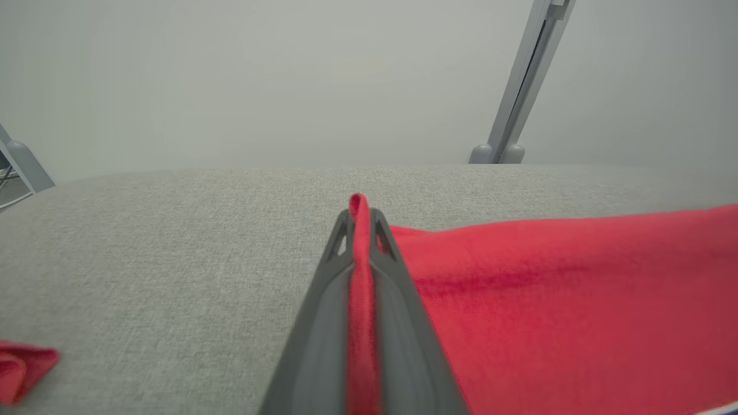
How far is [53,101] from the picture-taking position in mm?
483

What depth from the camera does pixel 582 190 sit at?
0.831 feet

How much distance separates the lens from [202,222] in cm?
20.9

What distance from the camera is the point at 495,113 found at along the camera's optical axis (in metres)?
0.54

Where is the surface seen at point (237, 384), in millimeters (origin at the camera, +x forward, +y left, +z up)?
(126, 58, -79)

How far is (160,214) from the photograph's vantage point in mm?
218

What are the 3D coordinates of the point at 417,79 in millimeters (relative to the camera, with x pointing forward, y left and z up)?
(492, -85, 225)

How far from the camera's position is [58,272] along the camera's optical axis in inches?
6.75

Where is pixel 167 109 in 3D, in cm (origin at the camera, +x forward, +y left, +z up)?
(50.7, 37.0, 18.0)

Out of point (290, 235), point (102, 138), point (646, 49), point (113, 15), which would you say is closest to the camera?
point (290, 235)

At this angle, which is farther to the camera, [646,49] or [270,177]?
[646,49]

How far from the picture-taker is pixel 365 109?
1.726 feet

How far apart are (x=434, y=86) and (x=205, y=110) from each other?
41.9 cm

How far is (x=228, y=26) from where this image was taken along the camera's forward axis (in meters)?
0.42

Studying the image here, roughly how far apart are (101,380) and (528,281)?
8.28 inches

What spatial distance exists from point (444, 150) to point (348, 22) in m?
0.30

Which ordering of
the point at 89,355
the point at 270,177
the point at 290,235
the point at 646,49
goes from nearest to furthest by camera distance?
the point at 89,355 → the point at 290,235 → the point at 270,177 → the point at 646,49

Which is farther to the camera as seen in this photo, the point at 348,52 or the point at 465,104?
the point at 465,104

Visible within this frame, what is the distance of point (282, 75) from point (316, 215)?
14.29 inches

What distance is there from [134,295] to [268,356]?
92mm

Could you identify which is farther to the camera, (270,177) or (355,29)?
(355,29)

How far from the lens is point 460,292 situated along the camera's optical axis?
0.467ft

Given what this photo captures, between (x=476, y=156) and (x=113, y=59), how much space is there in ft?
2.25
